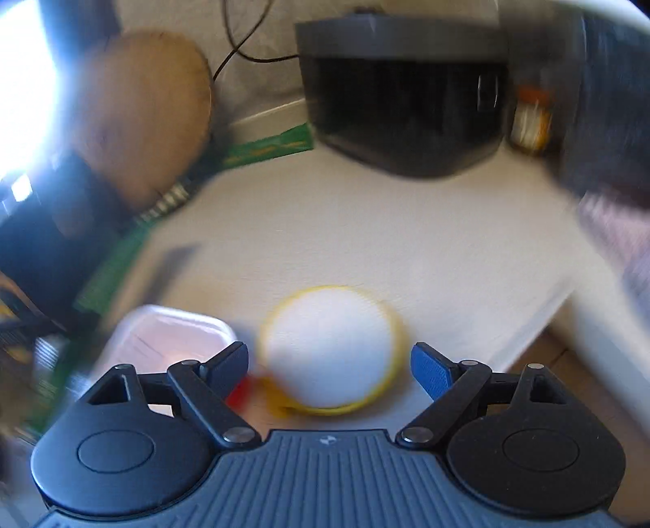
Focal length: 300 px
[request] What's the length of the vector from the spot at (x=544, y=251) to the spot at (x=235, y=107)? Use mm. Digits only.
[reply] 586
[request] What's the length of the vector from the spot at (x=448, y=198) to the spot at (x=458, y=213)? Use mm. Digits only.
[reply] 33
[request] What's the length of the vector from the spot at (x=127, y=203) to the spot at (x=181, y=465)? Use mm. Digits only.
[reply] 491
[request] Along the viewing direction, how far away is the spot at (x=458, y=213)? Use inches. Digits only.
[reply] 13.6
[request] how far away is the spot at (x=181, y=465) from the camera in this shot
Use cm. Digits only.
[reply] 4.5
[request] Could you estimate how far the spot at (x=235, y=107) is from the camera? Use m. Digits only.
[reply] 0.525
